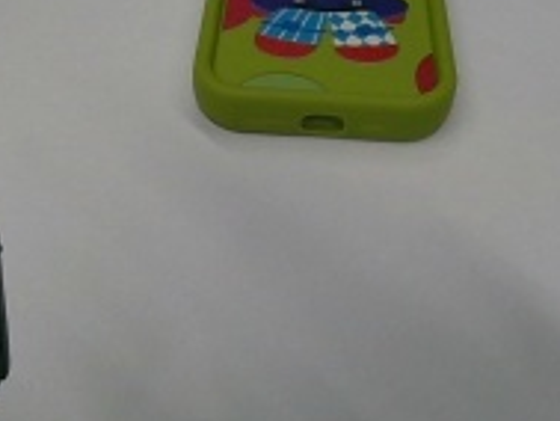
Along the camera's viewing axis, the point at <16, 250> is 162 millimetres out.
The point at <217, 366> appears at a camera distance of 146 millimetres.
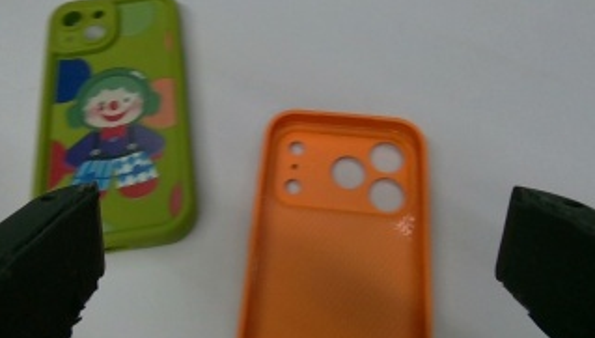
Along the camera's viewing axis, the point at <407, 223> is 185 millimetres out.
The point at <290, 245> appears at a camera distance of 180 millimetres.
